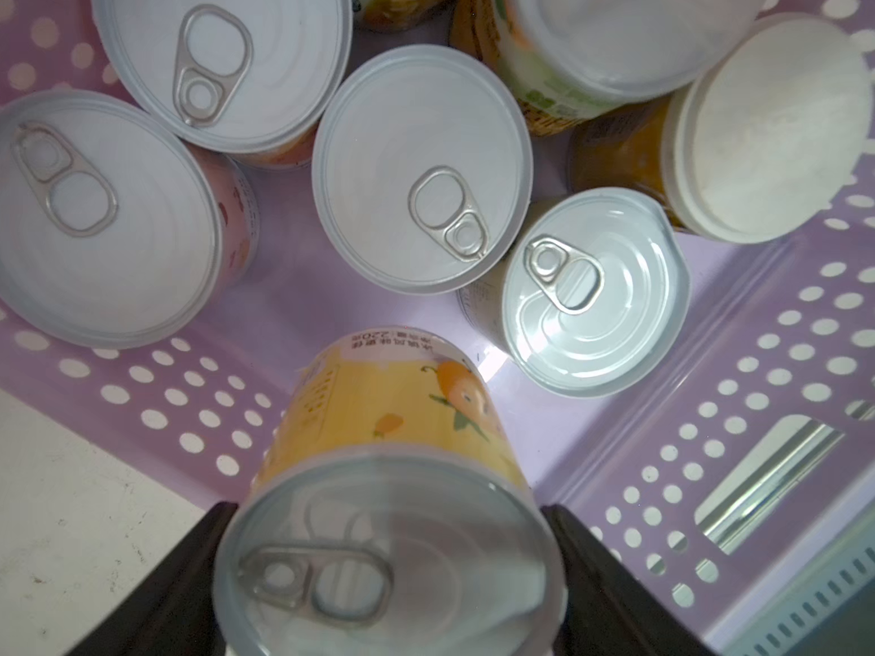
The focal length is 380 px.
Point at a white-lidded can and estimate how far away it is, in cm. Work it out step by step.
Pixel: (420, 146)
Endpoints: (312, 169), (532, 169)
Size in the image = 532 - 312 = 220 px
Actual size ~ 7.6 cm
Distance from the camera = focal length * actual size / size in the image = 380 * 7.6 / 220 = 13.1 cm
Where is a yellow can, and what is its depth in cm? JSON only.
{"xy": [390, 549], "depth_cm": 8.0}
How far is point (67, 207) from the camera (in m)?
0.123
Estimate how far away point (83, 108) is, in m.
0.117
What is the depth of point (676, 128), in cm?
12.6
